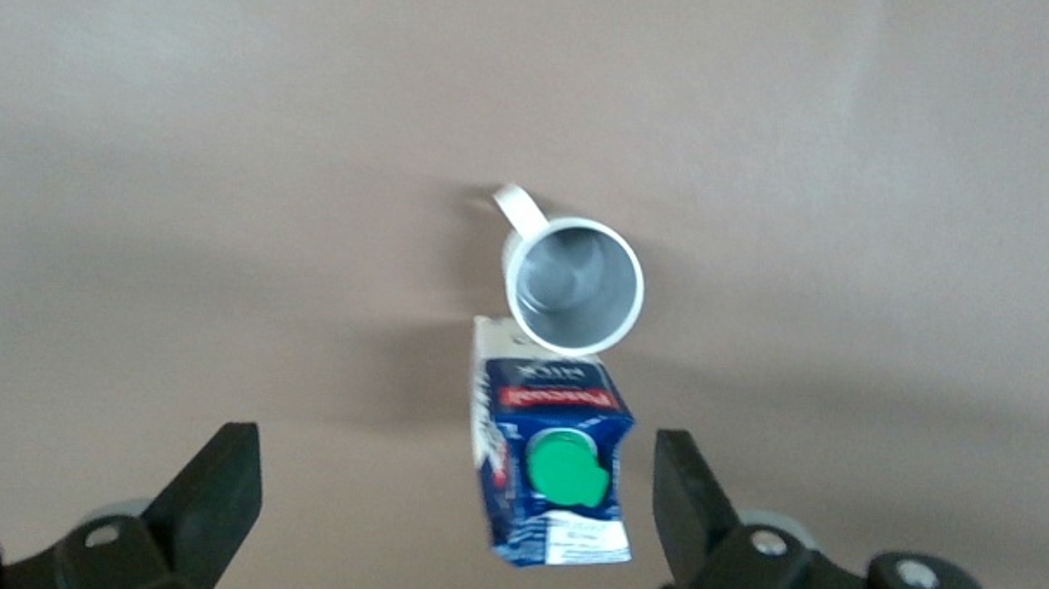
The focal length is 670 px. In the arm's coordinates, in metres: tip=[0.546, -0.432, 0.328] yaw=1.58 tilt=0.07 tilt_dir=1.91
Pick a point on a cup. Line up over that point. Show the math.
Cup: at (575, 288)
Going straight down, the gripper lands at: (459, 266)
Error right in the picture ≈ 0.085 m
Error up in the picture ≈ -0.018 m
Picture right, in the arm's axes = (cos(yaw), sin(yaw)) = (cos(1.58), sin(1.58)) = (-0.009, 1.000)
Picture up, in the arm's axes = (-sin(yaw), cos(yaw)) = (-1.000, -0.009)
Move = error right × picture right + error up × picture up = 0.085 × (-0.009, 1.000) + (-0.018) × (-1.000, -0.009) = (0.017, 0.085) m
Target = tip + move = (0.546, -0.432) + (0.017, 0.085) = (0.563, -0.347) m
Distance to move = √(0.017² + 0.085²) = 0.087 m
Lined up before the move (within 0.02 m)? 0.087 ≥ 0.02, so no
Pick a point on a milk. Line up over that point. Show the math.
Milk: at (549, 465)
Going straight down, the gripper lands at: (459, 266)
Error right in the picture ≈ 0.039 m
Error up in the picture ≈ -0.064 m
Picture right, in the arm's axes = (cos(yaw), sin(yaw)) = (cos(1.58), sin(1.58)) = (-0.009, 1.000)
Picture up, in the arm's axes = (-sin(yaw), cos(yaw)) = (-1.000, -0.009)
Move = error right × picture right + error up × picture up = 0.039 × (-0.009, 1.000) + (-0.064) × (-1.000, -0.009) = (0.064, 0.040) m
Target = tip + move = (0.546, -0.432) + (0.064, 0.040) = (0.610, -0.392) m
Distance to move = √(0.064² + 0.040²) = 0.075 m
Lined up before the move (within 0.02 m)? 0.075 ≥ 0.02, so no
